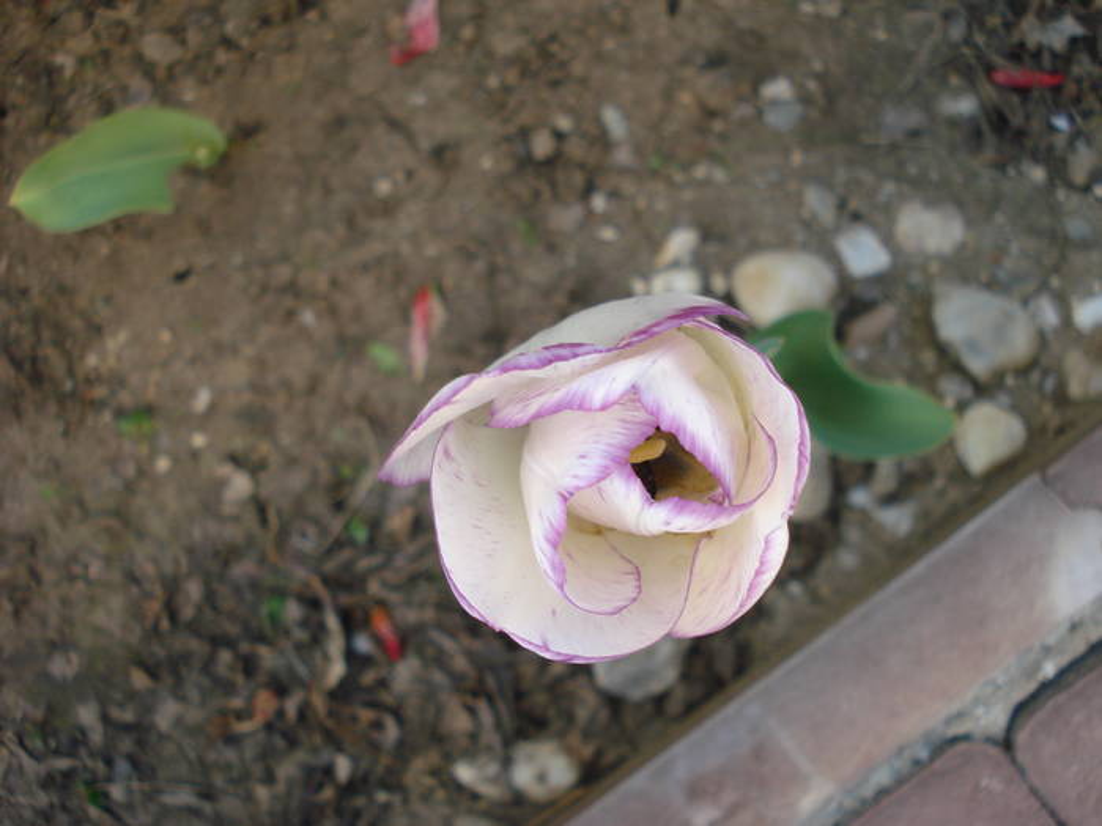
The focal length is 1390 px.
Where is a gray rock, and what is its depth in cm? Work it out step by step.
Location: (984, 329)
Edge pixels: (934, 298), (1031, 359)
Size in pixels = √((1031 − 934)² + (359 − 298)²) = 115 px
Actual size ≈ 4.2 cm
Distance from the camera = focal length × actual size / size in pixels = 1390 × 4.2 / 115 = 50.8 cm
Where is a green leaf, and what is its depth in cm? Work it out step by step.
Location: (115, 169)
Edge pixels: (16, 208), (218, 128)
Size in pixels = √((218 − 16)² + (208 − 128)²) = 217 px
Actual size ≈ 7.3 cm
Distance from the camera = focal length × actual size / size in pixels = 1390 × 7.3 / 217 = 46.8 cm
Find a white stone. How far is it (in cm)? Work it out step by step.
Location: (783, 283)
Edge pixels: (731, 288), (836, 279)
Size in pixels = √((836 − 731)² + (288 − 279)²) = 105 px
Actual size ≈ 3.8 cm
Distance from the camera = focal length × actual size / size in pixels = 1390 × 3.8 / 105 = 50.3 cm
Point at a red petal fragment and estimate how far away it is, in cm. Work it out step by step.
Location: (424, 328)
Edge pixels: (414, 379), (430, 287)
Size in pixels = √((430 − 414)² + (379 − 287)²) = 93 px
Actual size ≈ 3.4 cm
Distance from the camera = focal length × actual size / size in pixels = 1390 × 3.4 / 93 = 50.8 cm
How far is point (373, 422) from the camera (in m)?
0.505
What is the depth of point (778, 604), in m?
0.505
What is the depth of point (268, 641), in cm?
50.0
